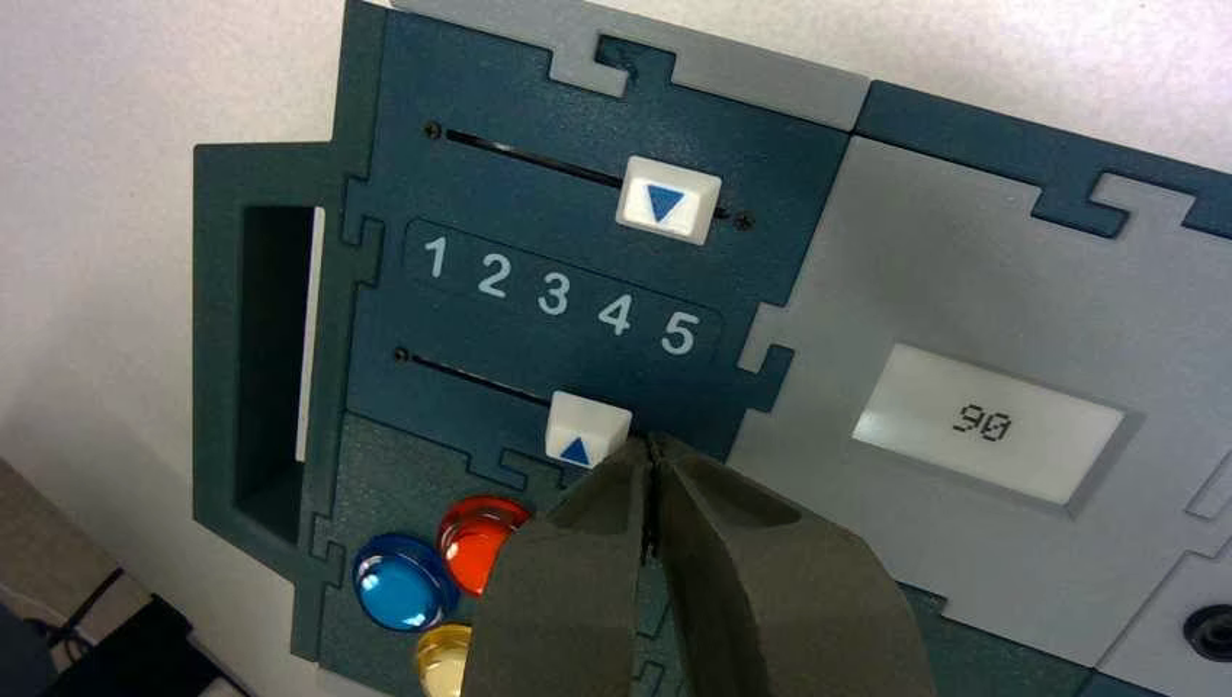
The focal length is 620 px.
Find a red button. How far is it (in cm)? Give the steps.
Pixel: (485, 519)
Edge pixels: (451, 574), (498, 499)
Size in the image = sqrt((498 - 451)^2 + (574 - 499)^2) = 89 px
Real size: about 2.4 cm
Distance from the camera = focal length * real size / size in the image = 620 * 2.4 / 89 = 16.7 cm
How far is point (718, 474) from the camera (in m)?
0.109
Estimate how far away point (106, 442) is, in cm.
31.4
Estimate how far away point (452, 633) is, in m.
0.183
